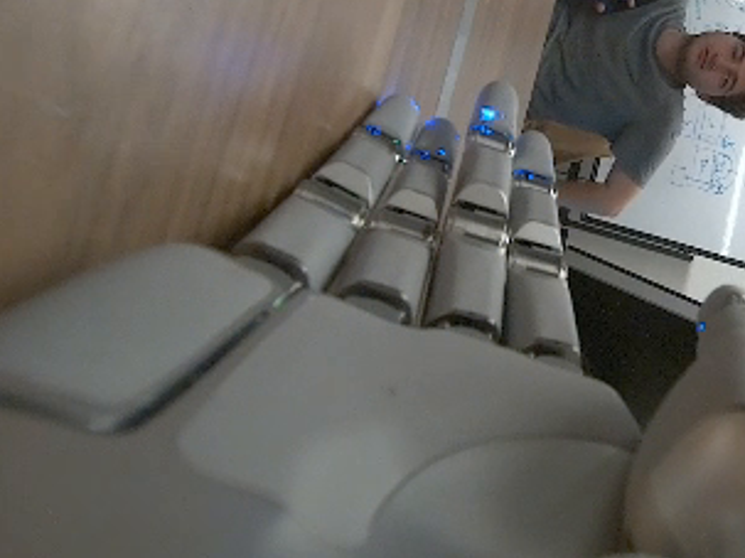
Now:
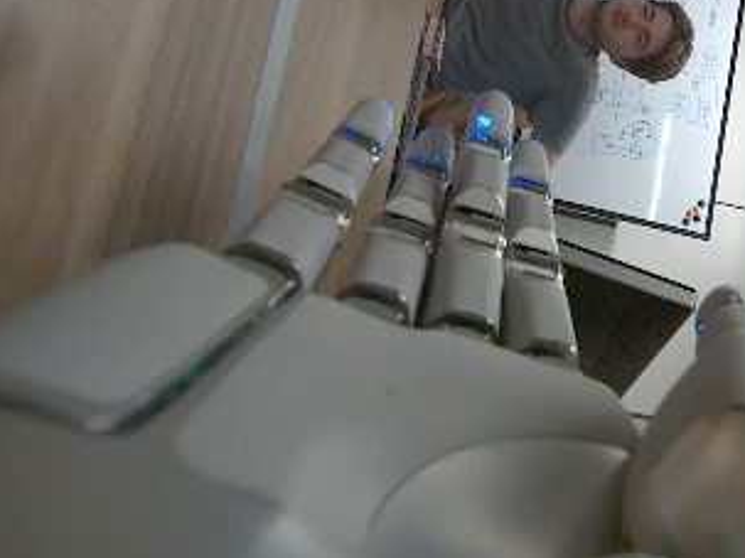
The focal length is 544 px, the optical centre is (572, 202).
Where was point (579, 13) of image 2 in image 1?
[666, 47]
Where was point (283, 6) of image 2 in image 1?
[449, 71]
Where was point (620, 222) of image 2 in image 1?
[696, 256]
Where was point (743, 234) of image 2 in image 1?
out of view
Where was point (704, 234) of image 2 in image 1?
out of view
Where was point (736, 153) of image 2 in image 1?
out of view
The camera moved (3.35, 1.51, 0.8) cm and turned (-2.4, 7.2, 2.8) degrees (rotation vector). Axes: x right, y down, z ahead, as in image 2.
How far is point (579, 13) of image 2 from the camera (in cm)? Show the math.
Same point in image 1: (666, 47)
Lens distortion: small, but non-square pixels can throw off triangulation
Depth by eye ≈ 138.6 cm
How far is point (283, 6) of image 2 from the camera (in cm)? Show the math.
Same point in image 1: (449, 71)
Lens distortion: small, but non-square pixels can throw off triangulation
Depth by eye ≈ 24.0 cm
